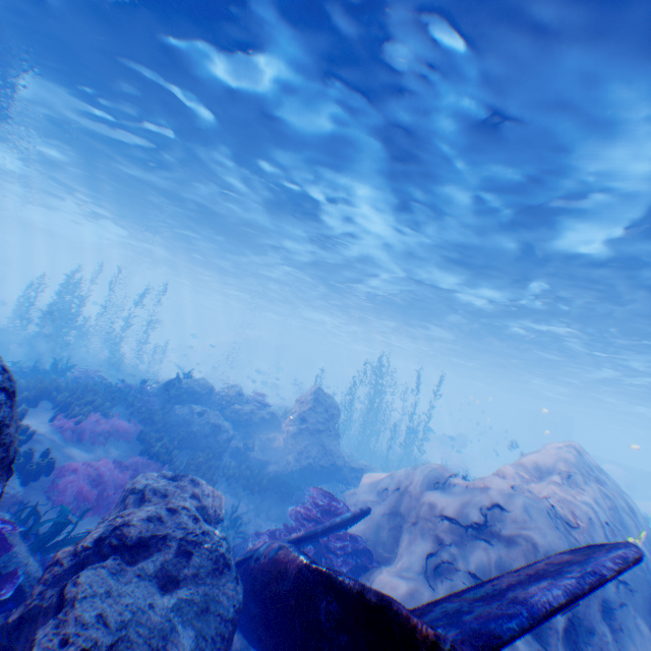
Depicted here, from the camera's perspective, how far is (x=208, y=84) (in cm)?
1034

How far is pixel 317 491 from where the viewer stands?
8109 millimetres

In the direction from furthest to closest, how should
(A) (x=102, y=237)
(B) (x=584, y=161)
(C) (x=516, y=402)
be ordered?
(C) (x=516, y=402)
(A) (x=102, y=237)
(B) (x=584, y=161)

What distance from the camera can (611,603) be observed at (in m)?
6.27

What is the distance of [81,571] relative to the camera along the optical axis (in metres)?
3.36

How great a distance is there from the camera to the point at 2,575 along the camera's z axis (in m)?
4.10

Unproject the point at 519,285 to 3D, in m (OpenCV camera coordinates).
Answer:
(10.00, -2.07, 16.80)

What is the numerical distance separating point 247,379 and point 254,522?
35928 mm

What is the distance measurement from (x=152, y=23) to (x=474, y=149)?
9604 mm

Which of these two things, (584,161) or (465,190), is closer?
(584,161)

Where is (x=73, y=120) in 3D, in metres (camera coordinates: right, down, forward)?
(-11.52, -9.38, 14.90)

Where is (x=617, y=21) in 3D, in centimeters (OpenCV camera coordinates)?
(529, -549, 588)

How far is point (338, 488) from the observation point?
14750 millimetres

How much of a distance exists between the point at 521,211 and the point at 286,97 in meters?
8.70

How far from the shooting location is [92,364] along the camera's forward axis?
2548 cm

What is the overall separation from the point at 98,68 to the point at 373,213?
1117 centimetres

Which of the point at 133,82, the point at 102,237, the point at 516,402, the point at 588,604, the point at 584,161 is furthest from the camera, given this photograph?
the point at 516,402

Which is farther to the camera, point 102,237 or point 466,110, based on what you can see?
point 102,237

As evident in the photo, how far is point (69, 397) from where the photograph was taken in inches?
413

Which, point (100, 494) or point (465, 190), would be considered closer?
point (100, 494)

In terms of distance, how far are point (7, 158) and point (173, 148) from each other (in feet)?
56.2

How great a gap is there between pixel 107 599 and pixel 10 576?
212 centimetres

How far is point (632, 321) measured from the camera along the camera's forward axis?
55.2 feet
